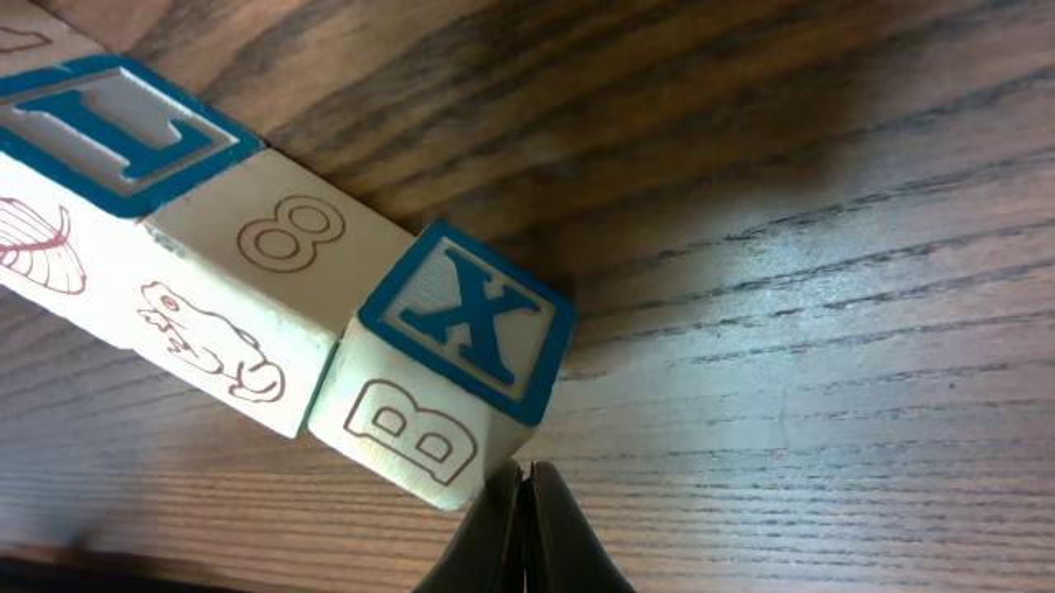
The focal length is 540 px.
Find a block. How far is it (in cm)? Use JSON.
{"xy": [437, 384], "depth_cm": 7.7}
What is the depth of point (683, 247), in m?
0.09
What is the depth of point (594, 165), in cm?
8.2
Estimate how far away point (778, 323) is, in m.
0.09
